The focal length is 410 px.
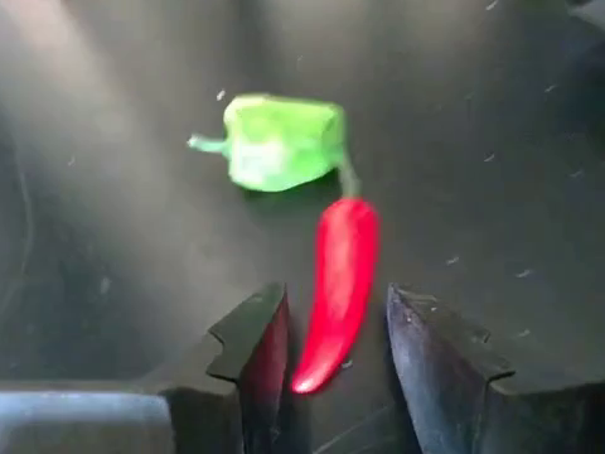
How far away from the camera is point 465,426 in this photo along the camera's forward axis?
65 mm

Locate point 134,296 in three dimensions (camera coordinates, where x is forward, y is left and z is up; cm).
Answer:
(12.2, 5.0, -2.1)

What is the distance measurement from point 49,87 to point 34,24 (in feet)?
0.159

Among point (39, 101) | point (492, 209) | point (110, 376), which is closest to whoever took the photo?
point (110, 376)

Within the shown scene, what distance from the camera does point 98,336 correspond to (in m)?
0.117

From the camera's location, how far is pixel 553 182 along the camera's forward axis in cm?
13.6

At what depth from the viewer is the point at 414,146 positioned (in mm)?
146

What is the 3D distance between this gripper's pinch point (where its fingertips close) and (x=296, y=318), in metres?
0.016

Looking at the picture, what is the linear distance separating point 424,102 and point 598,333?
9.7 centimetres

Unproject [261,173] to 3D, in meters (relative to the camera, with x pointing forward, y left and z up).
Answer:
(0.130, 0.013, 0.017)

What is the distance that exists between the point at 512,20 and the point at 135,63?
0.167 meters

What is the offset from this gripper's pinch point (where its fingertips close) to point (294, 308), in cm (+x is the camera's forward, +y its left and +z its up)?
(0.9, 1.3, -0.4)

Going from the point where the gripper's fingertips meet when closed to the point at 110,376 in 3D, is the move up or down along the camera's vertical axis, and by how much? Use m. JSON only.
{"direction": "down", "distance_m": 0.021}

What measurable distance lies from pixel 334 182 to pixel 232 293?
0.166 ft

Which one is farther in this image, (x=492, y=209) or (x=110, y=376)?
(x=492, y=209)

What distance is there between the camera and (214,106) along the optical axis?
0.527 ft

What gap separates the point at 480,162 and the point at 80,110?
0.155 m

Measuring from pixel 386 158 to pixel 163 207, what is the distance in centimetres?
7.9

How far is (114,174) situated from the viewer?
0.146 m

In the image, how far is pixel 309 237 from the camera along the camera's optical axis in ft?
0.425

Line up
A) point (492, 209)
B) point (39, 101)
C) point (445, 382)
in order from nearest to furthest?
point (445, 382), point (492, 209), point (39, 101)

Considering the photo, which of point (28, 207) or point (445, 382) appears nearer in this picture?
point (445, 382)

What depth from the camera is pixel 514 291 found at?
117 millimetres

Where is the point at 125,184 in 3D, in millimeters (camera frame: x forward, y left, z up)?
(144, 62, 15)

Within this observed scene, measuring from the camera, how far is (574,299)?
116mm

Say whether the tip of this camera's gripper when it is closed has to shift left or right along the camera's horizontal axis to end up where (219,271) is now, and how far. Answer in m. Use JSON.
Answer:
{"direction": "left", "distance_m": 0.036}

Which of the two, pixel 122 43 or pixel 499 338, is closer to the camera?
pixel 499 338
